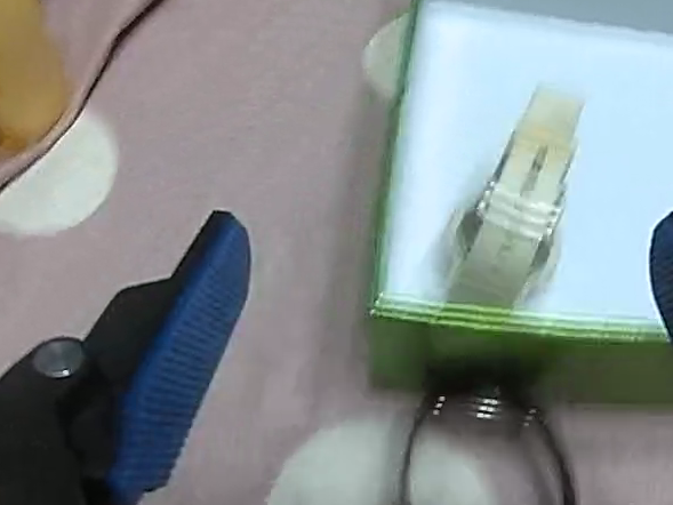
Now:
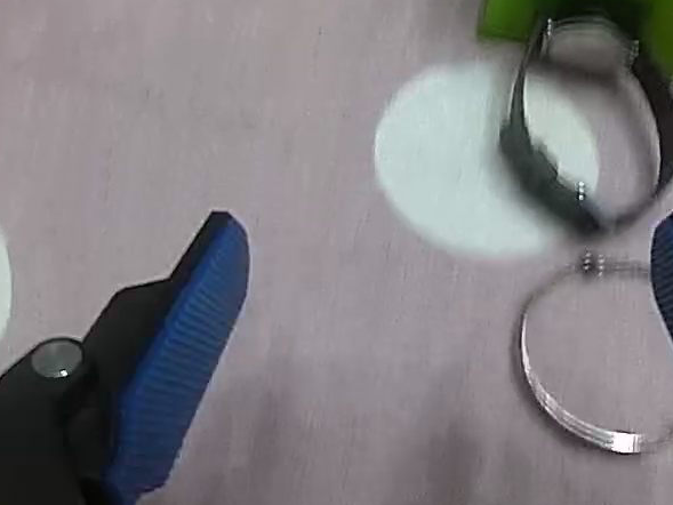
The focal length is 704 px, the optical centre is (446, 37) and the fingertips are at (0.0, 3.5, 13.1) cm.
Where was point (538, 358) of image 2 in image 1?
out of view
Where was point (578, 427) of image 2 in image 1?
out of view
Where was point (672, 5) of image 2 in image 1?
[570, 361]
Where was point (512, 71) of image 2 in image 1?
[401, 440]
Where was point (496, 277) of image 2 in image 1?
out of view
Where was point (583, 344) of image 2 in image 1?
out of view
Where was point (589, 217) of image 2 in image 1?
out of view
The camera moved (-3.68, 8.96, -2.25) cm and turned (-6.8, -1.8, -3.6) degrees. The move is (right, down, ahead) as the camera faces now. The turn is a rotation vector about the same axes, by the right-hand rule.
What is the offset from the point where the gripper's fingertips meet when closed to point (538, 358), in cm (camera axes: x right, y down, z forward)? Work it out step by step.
In image 1: out of view, so can't triangulate
Estimated depth ≈ 18.0 cm
Right of the camera ≈ 2.6 cm
Down from the camera ≈ 8.9 cm
Offset = (right, down, depth) - fingertips = (2.6, 8.9, 18.0) - (0.0, 3.5, 13.1) = (2.6, 5.4, 4.9) cm
Between the fingers? no
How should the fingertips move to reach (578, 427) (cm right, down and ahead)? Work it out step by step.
In image 1: out of view, so can't triangulate
Estimated depth ≈ 16.8 cm
Right of the camera ≈ 3.6 cm
Down from the camera ≈ 10.6 cm
Offset = (right, down, depth) - fingertips = (3.6, 10.6, 16.8) - (0.0, 3.5, 13.1) = (3.6, 7.1, 3.7) cm
Between the fingers? no
